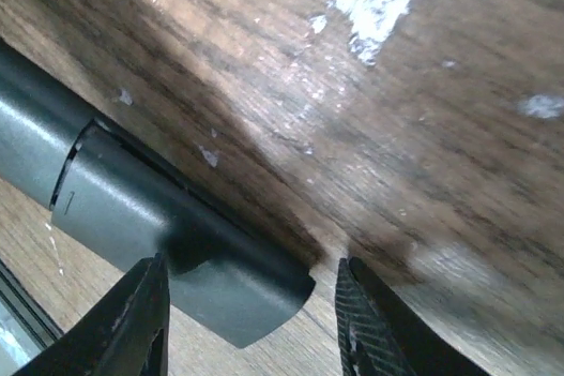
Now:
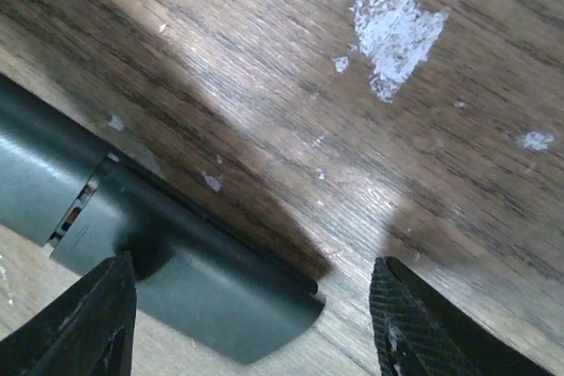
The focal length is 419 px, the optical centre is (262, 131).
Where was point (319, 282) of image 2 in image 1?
[314, 267]
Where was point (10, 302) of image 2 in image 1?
[60, 271]
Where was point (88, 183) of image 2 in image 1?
[74, 147]
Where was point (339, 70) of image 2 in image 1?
[317, 31]
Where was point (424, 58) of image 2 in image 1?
[404, 10]
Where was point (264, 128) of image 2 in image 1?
[252, 98]
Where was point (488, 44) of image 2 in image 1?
out of view
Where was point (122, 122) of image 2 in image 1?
[130, 97]
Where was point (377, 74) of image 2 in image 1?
[355, 33]
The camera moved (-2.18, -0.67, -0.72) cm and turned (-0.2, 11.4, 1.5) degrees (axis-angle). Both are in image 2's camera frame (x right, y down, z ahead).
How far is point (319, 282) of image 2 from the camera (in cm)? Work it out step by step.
In image 1: (314, 267)
Lens distortion: small
Without the rotation = (314, 267) rotated by (0.2, -11.4, -1.5) degrees = (234, 264)
Parallax in x = 234 - 319 = -85 px
Pixels from centre = 234 - 262 = -28 px
Depth = (focal length × move right - pixels from centre × move ahead) / parallax = (419 × (-2.18) - (-28) × (-0.72)) / (-85) = (-913.42 - 20.16) / (-85) = -933.58 / (-85) = 11.0 cm
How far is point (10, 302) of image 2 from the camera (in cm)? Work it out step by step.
In image 1: (60, 271)
Lens distortion: small
Without the rotation = (60, 271) rotated by (0.2, -11.4, -1.5) degrees = (-50, 294)
Parallax in x = -50 - 10 = -60 px
Pixels from centre = -50 - 262 = -312 px
Depth = (focal length × move right - pixels from centre × move ahead) / parallax = (419 × (-2.18) - (-312) × (-0.72)) / (-60) = (-913.42 - 224.64) / (-60) = -1138.06 / (-60) = 19.0 cm
